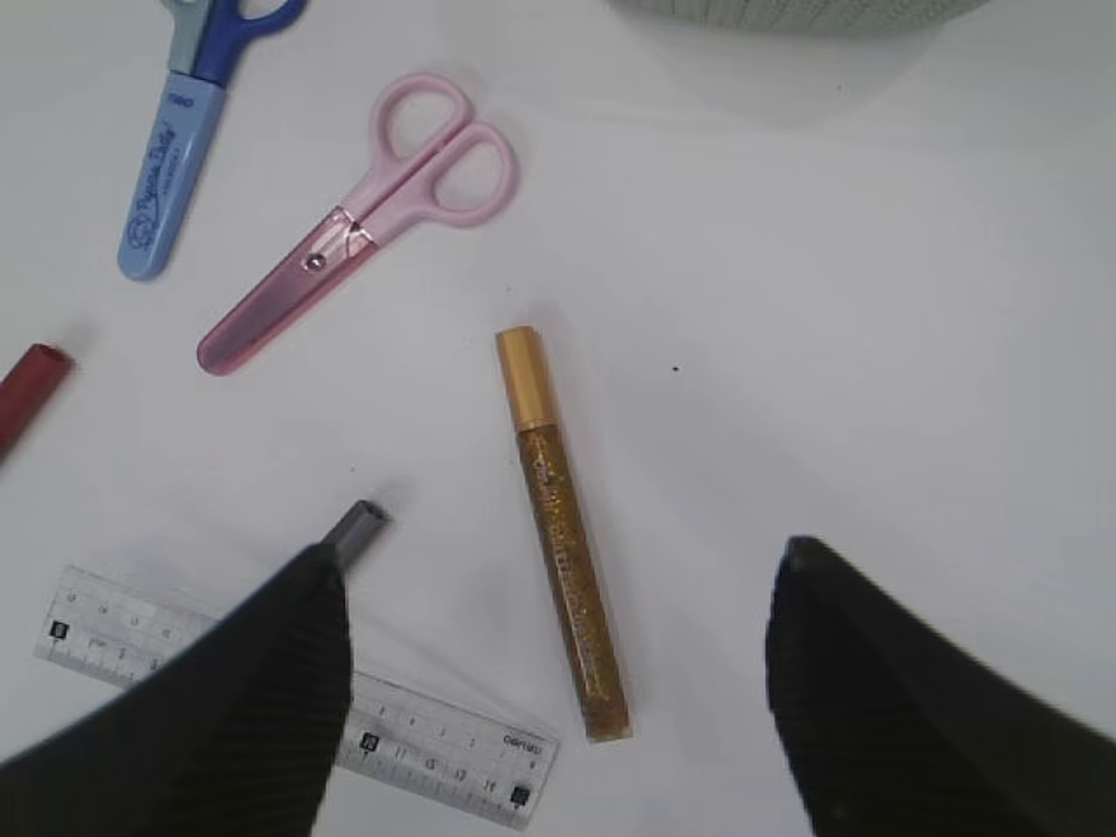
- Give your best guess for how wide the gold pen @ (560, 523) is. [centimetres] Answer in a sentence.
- Width-wise, the gold pen @ (560, 523) comes in at 1.3 cm.
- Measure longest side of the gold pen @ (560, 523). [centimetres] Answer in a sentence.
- The actual length of the gold pen @ (560, 523) is close to 12.8 cm.
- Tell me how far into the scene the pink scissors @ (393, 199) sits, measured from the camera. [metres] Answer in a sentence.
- From the lens, the pink scissors @ (393, 199) is about 0.277 m away.
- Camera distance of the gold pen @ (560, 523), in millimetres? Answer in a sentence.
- Seen from the camera, the gold pen @ (560, 523) lies at a depth of 261 mm.
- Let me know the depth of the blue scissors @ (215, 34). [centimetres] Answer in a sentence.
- From where the picture was taken, the blue scissors @ (215, 34) is about 28.1 cm away.
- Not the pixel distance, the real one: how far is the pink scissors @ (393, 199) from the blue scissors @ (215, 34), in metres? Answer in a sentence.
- distance from the pink scissors @ (393, 199) to the blue scissors @ (215, 34) is roughly 0.080 m
